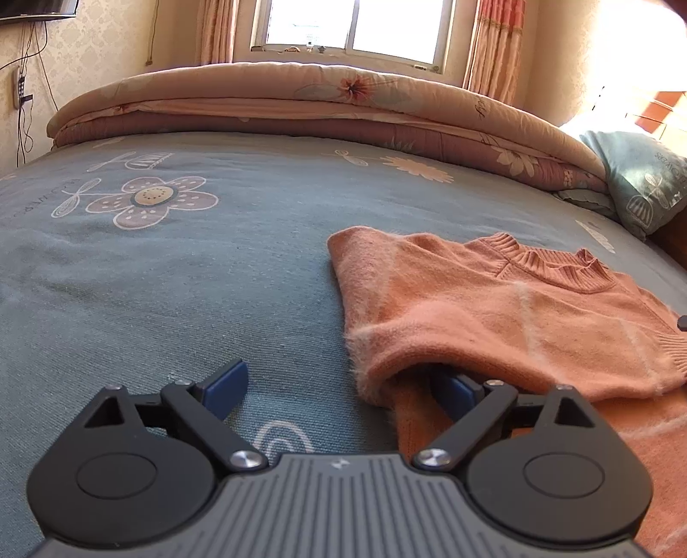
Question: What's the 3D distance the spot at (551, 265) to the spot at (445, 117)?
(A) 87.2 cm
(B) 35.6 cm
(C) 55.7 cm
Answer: (C) 55.7 cm

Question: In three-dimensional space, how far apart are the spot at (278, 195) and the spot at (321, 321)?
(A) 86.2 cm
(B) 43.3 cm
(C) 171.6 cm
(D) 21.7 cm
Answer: (D) 21.7 cm

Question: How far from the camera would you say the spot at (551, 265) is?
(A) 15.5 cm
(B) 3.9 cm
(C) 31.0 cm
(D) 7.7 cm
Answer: (C) 31.0 cm

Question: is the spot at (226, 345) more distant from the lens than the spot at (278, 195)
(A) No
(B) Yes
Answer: (A) No

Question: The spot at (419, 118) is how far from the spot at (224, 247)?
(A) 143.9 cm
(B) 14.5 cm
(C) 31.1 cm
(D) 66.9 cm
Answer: (D) 66.9 cm

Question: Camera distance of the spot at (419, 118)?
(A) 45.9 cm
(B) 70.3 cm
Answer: (B) 70.3 cm

